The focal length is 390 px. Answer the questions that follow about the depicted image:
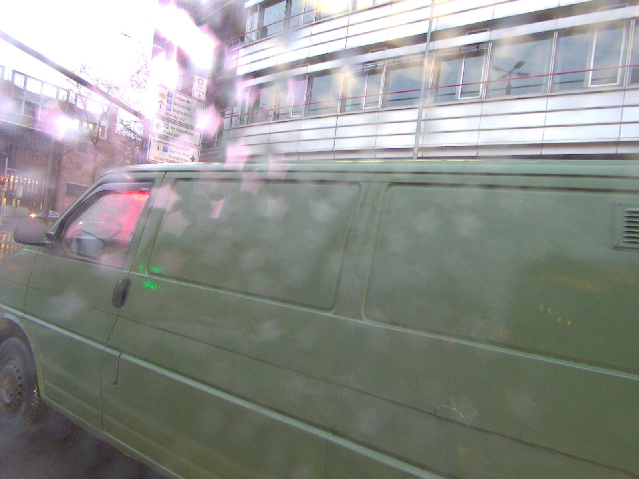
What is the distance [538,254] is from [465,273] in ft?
0.82

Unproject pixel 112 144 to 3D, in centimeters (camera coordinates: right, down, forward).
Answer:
(-785, -346, 1480)

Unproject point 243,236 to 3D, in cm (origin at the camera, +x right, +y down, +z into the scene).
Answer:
(-33, -1, 167)

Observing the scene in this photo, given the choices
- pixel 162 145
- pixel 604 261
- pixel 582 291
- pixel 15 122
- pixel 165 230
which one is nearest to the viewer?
pixel 582 291

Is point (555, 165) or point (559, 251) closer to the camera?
point (559, 251)

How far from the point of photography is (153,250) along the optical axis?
208cm

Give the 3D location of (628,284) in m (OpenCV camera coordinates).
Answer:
(0.81, 0.11, 1.05)

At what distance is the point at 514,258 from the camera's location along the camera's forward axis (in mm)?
1187

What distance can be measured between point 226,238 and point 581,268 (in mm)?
1302

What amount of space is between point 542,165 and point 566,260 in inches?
14.8

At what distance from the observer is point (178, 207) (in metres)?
2.08

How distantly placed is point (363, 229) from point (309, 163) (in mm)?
506

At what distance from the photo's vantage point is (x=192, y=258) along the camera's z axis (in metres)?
1.88

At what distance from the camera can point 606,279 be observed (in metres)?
1.08

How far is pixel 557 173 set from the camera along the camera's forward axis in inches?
52.0

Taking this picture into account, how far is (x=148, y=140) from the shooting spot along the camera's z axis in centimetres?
1510

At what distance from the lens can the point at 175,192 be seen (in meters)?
2.10

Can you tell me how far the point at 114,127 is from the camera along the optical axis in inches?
577

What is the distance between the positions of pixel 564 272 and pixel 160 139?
640 inches

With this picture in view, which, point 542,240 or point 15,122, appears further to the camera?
point 15,122

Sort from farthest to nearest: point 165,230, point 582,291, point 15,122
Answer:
point 15,122 > point 165,230 > point 582,291

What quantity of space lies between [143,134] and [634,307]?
16540 millimetres

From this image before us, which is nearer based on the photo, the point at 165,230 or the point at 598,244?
the point at 598,244
